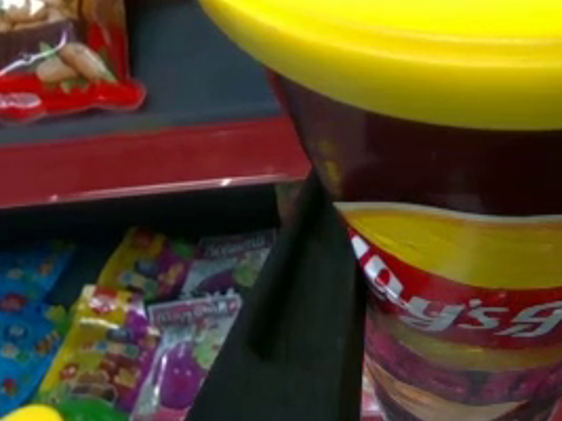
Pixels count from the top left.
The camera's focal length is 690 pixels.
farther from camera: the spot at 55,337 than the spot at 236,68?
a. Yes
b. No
a
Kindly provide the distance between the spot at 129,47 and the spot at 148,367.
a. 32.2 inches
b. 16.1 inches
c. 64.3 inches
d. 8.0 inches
b
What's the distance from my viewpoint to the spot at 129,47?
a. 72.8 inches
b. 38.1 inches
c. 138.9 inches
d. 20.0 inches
d
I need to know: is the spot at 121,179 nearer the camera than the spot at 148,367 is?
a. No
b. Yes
b
